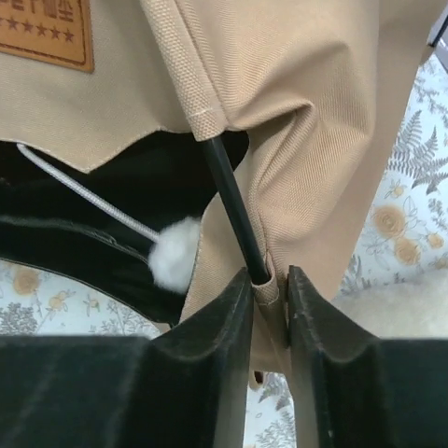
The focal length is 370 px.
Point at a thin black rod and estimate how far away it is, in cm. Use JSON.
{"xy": [215, 153], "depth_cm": 10.8}
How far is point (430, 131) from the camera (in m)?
0.472
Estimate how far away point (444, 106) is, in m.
0.484
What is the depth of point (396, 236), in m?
0.426
